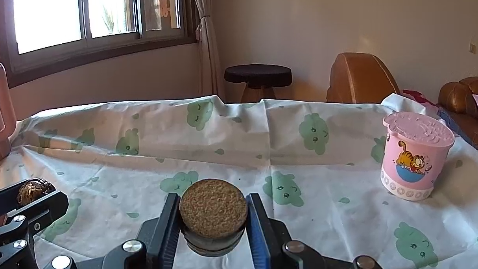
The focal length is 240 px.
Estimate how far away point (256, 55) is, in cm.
234.4
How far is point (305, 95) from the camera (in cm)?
227.2
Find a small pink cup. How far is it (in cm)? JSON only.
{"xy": [405, 180], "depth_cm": 21.1}
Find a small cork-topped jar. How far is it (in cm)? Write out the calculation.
Pixel: (213, 208)
Edge pixels: (182, 220), (246, 214)
Apparent size = √((246 − 182)² + (220 − 214)²) = 64 px
Actual size ≈ 2.8 cm
Distance = focal length × actual size / apparent size = 240 × 2.8 / 64 = 10.5 cm
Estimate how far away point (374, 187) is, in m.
0.249
